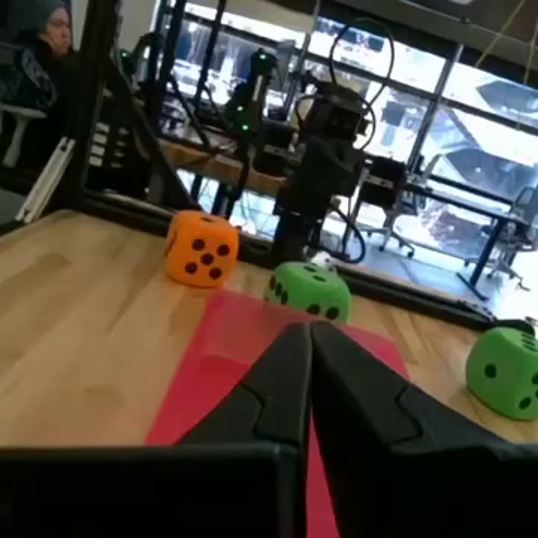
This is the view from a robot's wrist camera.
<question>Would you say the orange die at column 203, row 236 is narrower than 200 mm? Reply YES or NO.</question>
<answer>YES</answer>
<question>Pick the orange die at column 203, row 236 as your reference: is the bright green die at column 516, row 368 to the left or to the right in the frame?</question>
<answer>right</answer>
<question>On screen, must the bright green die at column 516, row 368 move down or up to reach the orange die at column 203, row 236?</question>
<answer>up</answer>
